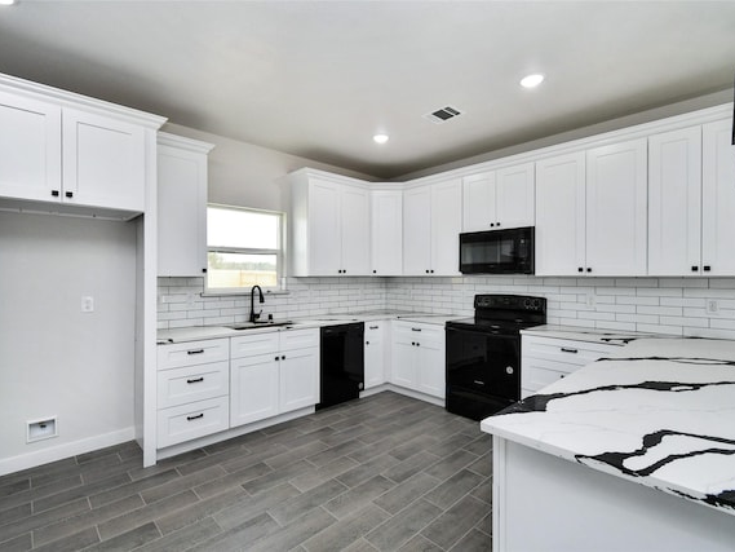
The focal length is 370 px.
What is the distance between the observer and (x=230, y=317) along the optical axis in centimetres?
379

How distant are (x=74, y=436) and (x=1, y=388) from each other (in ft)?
2.03

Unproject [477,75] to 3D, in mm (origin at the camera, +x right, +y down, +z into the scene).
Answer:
(771, -1407, 2602)

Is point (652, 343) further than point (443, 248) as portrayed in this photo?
No

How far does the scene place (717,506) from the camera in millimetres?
780

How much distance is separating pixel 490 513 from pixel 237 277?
306 cm

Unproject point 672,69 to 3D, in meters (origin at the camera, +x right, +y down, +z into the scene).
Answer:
(2.08, -1.41, 2.52)

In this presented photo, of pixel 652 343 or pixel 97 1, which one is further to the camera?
pixel 652 343

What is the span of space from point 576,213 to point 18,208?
432cm

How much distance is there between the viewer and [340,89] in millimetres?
2815

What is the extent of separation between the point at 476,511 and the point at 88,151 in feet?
11.1

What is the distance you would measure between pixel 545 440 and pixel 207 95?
3179mm

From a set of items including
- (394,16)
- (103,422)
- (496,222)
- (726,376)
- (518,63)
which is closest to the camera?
(726,376)

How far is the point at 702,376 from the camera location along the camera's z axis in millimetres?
1670

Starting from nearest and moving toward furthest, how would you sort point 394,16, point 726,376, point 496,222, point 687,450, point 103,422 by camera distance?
1. point 687,450
2. point 726,376
3. point 394,16
4. point 103,422
5. point 496,222

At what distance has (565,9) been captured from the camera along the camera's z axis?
77.0 inches

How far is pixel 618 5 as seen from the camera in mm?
1927

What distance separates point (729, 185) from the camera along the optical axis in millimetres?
2535

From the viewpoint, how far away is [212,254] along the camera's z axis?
12.3ft

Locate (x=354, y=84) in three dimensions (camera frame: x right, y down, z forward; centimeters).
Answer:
(-10, -141, 274)

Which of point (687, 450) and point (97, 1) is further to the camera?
point (97, 1)

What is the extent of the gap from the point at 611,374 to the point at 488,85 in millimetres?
2140

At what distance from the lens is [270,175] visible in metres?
4.23
